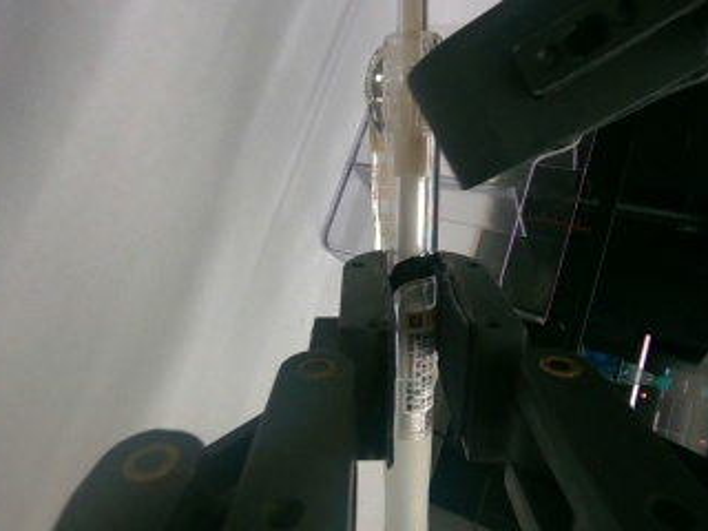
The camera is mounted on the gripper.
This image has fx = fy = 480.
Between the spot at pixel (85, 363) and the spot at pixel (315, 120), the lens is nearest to the spot at pixel (85, 363).
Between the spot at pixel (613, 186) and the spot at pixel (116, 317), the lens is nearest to the spot at pixel (116, 317).
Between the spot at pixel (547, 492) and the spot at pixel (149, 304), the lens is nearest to the spot at pixel (547, 492).
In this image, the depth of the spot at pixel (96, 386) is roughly 142 millimetres.
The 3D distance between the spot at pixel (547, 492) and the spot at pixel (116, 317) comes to 125 millimetres.
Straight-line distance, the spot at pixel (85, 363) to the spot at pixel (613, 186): 1180 millimetres.
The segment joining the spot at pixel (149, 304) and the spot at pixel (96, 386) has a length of 28 millimetres.
